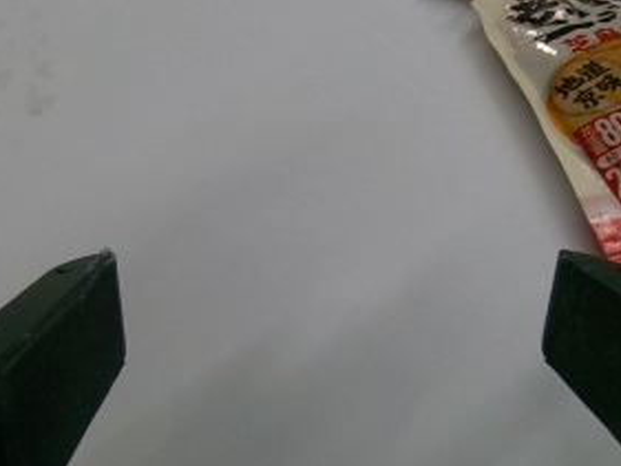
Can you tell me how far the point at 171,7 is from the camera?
22.6cm

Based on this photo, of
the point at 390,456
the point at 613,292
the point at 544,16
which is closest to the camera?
the point at 613,292

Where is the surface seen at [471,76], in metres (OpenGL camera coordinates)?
(0.061, 0.060, -0.188)

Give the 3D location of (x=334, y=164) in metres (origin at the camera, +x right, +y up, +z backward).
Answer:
(0.008, 0.024, -0.168)

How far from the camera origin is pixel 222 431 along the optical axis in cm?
12.2

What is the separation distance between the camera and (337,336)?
5.29 inches

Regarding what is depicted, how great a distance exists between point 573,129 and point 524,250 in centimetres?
4.4

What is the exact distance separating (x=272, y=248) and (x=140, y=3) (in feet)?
0.515

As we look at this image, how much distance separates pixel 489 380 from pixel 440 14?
0.513 feet

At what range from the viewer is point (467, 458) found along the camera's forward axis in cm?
11.6

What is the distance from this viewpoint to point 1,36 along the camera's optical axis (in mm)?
223

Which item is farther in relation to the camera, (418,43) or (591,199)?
(418,43)

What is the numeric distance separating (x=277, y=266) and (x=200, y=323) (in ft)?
0.095

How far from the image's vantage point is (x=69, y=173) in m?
0.173

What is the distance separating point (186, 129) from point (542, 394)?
0.478 feet

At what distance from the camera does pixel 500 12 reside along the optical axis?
0.195m

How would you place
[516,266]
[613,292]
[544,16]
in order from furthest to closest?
[544,16] > [516,266] > [613,292]

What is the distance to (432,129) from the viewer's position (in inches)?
6.88

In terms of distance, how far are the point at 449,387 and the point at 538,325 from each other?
0.031m

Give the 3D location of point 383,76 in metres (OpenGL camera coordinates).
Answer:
(0.028, 0.061, -0.191)

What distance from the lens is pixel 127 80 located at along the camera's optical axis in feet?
0.656

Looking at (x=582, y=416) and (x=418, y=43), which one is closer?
(x=582, y=416)

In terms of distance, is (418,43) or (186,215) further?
(418,43)
